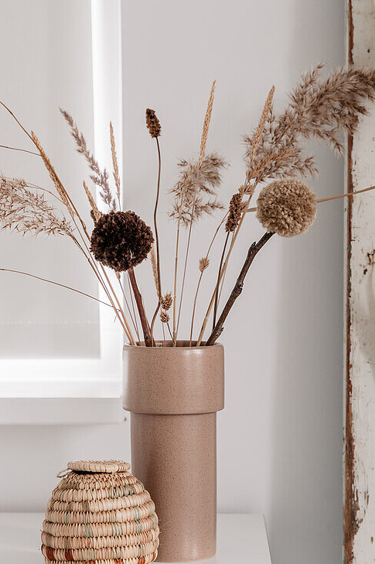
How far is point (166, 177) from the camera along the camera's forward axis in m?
1.16

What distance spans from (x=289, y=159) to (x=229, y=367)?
1.07 feet

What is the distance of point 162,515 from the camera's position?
36.6 inches

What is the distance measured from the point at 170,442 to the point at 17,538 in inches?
10.8

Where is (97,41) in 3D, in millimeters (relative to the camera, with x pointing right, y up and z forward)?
(-137, 367, 1162)

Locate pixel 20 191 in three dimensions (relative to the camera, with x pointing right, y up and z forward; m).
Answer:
(-0.25, 0.14, 1.14)

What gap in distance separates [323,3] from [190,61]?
214 millimetres

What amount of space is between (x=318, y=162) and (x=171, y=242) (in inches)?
9.8

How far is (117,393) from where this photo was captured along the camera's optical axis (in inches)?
45.8

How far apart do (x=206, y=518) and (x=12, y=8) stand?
80 centimetres

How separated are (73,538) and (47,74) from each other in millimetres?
686

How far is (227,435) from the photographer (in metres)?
1.17

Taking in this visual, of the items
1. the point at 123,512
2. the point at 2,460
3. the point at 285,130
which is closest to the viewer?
the point at 123,512

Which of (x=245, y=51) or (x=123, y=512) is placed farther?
(x=245, y=51)

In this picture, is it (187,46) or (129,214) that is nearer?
(129,214)

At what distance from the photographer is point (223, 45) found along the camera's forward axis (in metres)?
1.15

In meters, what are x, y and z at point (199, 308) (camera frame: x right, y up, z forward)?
(0.02, -0.04, 1.16)

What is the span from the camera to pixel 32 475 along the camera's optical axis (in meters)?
1.19

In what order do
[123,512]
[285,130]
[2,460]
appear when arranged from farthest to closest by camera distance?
[2,460], [285,130], [123,512]

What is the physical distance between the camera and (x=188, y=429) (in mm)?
926

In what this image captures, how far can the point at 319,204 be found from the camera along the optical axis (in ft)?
3.79

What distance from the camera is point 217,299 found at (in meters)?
0.98
